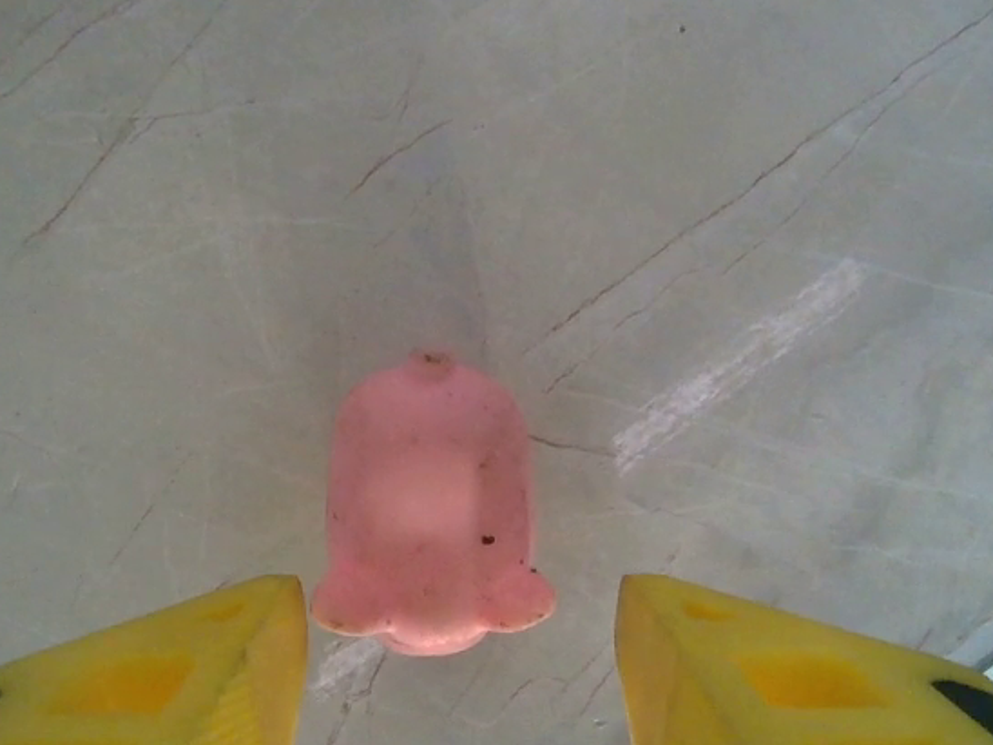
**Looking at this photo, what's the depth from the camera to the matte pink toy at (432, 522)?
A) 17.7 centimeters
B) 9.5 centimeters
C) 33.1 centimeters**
B

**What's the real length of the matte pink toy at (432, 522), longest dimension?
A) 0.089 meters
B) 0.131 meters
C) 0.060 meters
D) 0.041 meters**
D

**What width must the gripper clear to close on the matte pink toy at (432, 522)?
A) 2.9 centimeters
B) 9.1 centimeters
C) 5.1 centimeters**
A

